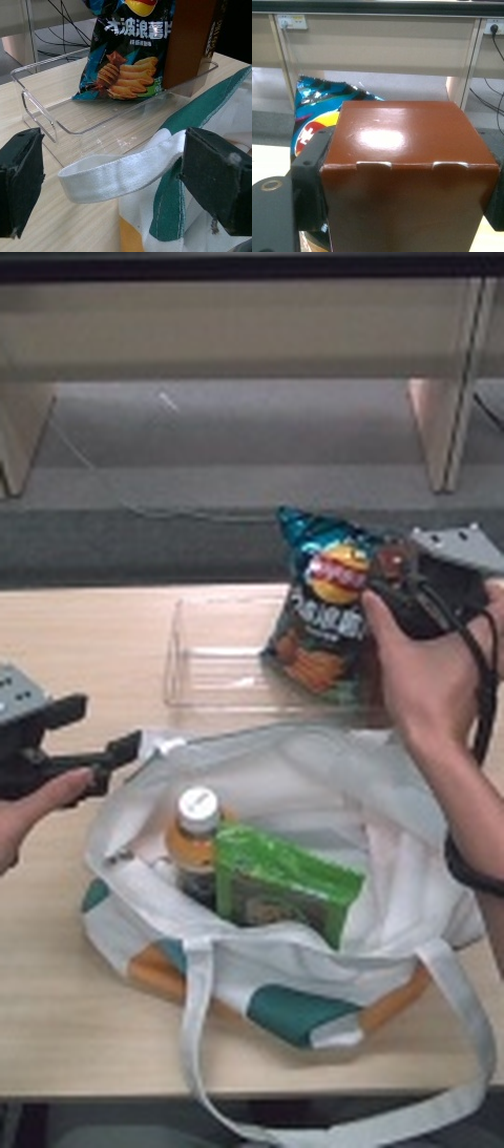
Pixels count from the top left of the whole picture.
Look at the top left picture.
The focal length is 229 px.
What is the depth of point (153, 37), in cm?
29.9
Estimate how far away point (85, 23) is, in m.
1.931
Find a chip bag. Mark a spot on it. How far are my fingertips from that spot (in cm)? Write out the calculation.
Where the fingertips would meet: pixel (114, 141), depth ~ 11.4 cm
Chip bag: pixel (127, 50), depth ~ 30.1 cm
Ahead = object depth - fingertip depth = 30.1 - 11.4 = 18.7 cm
Right of the fingertips ~ 3.3 cm
Down from the fingertips ~ -10.8 cm
Straight-line distance = sqrt(ahead**2 + right**2 + down**2) = sqrt(18.7**2 + 3.3**2 + (-10.8)**2) = 21.8 cm
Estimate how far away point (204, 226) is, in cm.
21.9
